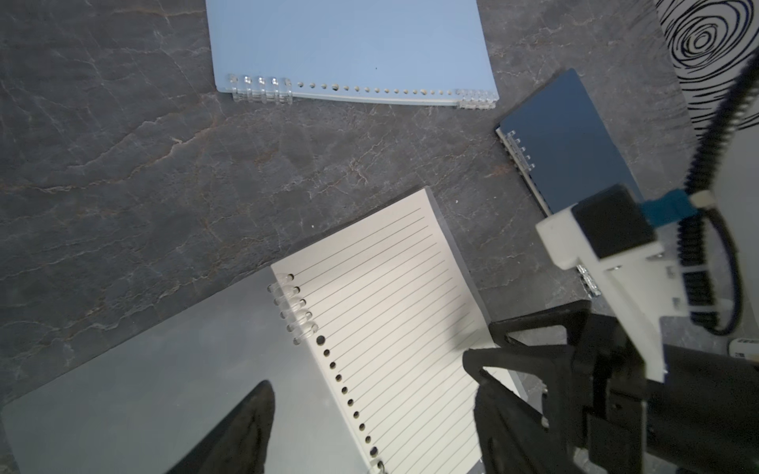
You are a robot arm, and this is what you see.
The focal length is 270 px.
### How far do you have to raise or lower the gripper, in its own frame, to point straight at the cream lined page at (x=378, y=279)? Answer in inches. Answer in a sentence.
Shift 1.5 in down.

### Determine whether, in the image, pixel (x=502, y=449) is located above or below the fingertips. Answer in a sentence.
In the image, pixel (x=502, y=449) is below the fingertips.

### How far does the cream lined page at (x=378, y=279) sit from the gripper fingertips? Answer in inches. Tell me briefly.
approx 4.9 in

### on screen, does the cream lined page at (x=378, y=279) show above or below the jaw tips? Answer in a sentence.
In the shot, the cream lined page at (x=378, y=279) is above the jaw tips.

